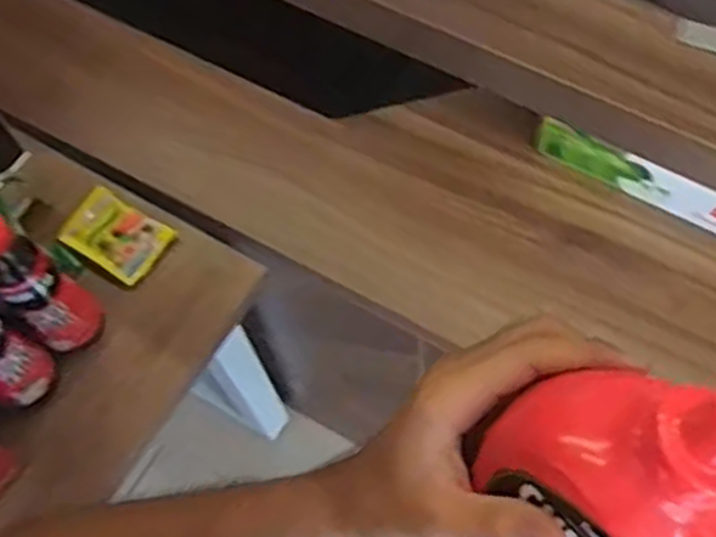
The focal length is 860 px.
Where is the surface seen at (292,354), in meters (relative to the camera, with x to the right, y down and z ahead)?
(-0.086, 0.113, 1.143)

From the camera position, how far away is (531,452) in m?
0.318

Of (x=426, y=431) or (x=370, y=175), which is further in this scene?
(x=370, y=175)

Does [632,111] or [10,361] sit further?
[10,361]

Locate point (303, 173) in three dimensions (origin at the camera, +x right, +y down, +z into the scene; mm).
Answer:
(-60, -106, 963)

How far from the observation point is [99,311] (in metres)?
0.802

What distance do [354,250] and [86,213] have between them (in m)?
0.282

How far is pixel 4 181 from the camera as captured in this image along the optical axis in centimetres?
80.4

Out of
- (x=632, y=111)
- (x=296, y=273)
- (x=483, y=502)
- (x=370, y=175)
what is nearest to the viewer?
(x=483, y=502)

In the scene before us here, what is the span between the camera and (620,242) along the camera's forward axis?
0.859m

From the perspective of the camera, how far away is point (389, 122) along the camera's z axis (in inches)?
36.34

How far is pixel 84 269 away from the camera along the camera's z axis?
2.730 feet

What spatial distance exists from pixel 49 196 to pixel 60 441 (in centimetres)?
23.4

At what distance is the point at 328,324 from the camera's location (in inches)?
43.80

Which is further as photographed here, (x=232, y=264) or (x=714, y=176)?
(x=232, y=264)

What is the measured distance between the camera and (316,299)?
1.088 meters

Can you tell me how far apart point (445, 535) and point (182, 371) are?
0.532 m

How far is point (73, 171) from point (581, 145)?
0.497 meters

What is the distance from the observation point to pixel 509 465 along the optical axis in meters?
0.322

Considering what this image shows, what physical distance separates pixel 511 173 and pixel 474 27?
47.4 cm

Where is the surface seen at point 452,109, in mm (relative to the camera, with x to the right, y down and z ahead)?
(101, -168, 904)

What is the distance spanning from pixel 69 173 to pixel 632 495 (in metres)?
0.703

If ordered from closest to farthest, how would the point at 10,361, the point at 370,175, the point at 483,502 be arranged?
1. the point at 483,502
2. the point at 10,361
3. the point at 370,175
